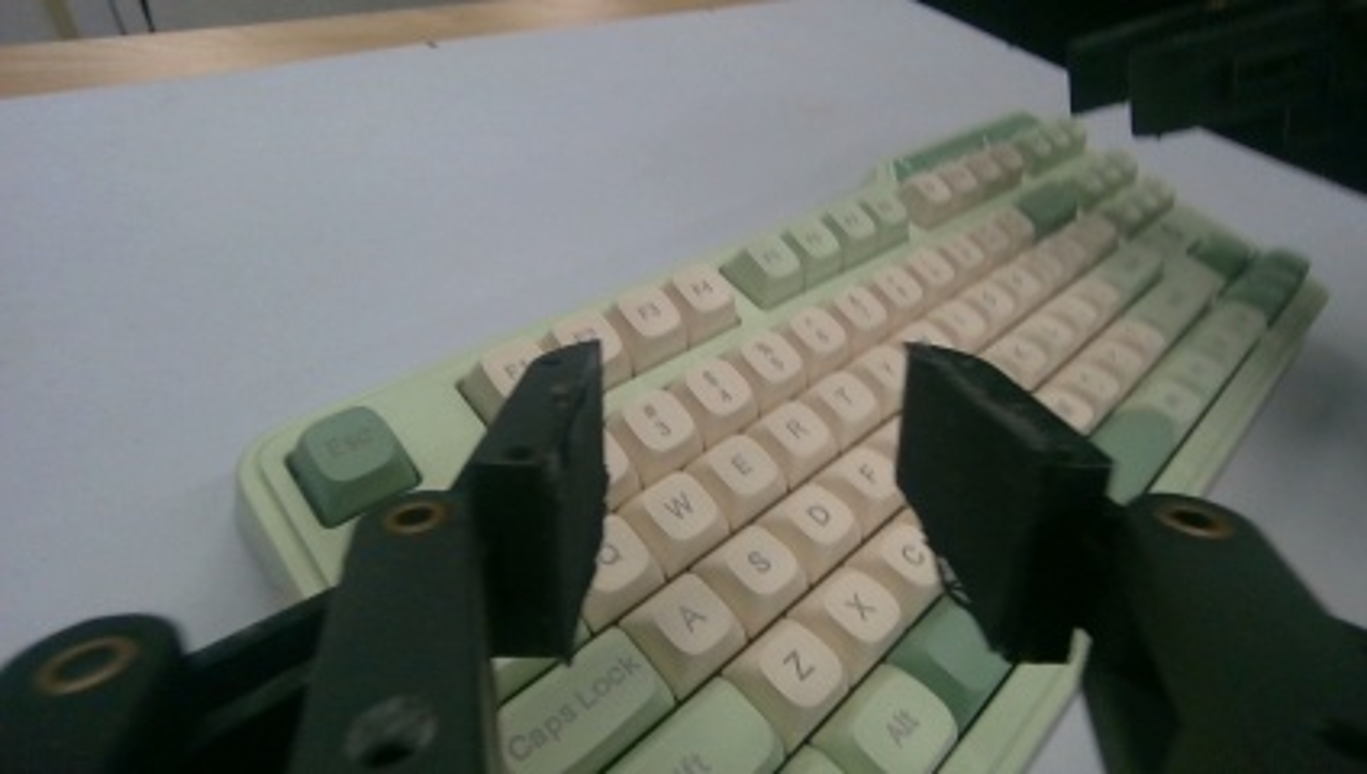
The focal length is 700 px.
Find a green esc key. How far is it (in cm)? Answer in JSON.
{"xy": [353, 469], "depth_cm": 13.0}
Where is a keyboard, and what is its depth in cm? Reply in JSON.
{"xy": [781, 653], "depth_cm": 12.6}
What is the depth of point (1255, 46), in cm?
17.3
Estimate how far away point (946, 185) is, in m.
0.25
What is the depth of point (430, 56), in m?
0.35
